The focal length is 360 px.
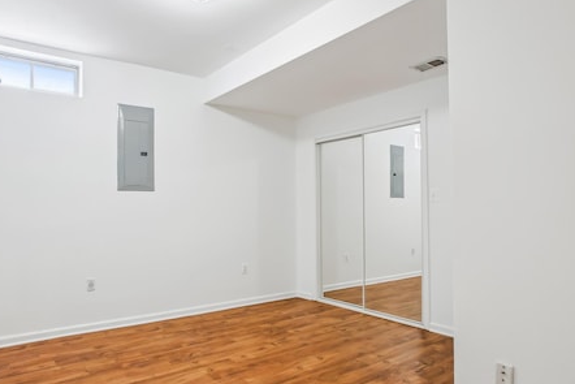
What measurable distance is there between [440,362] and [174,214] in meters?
2.85

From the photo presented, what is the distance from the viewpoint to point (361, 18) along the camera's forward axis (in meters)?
2.60

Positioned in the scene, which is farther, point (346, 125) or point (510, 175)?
point (346, 125)

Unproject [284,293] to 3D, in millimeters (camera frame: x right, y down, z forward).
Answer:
(-58, 1366, 4784)

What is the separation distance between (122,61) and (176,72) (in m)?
0.57

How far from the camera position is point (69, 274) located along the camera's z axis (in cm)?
319

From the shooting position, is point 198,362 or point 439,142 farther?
point 439,142

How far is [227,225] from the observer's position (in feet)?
14.2

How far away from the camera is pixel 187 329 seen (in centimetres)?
338

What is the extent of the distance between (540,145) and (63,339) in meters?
3.68

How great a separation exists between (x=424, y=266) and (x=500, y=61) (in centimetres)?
239

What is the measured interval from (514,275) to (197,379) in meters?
1.95

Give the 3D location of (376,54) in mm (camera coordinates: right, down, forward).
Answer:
(684, -1073, 3074)

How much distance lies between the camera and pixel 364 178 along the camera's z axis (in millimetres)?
4459

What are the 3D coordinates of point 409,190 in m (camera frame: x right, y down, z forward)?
(1.37, 0.00, 4.36)

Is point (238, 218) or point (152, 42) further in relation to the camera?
point (238, 218)

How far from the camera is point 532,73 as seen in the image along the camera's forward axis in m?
1.57

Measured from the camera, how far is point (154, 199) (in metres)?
3.77

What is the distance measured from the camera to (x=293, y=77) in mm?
3541

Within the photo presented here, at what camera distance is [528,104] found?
1.57 metres

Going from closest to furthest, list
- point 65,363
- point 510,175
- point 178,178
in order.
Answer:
1. point 510,175
2. point 65,363
3. point 178,178

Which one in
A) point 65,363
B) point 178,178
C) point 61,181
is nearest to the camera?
point 65,363

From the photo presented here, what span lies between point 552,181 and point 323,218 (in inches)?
134
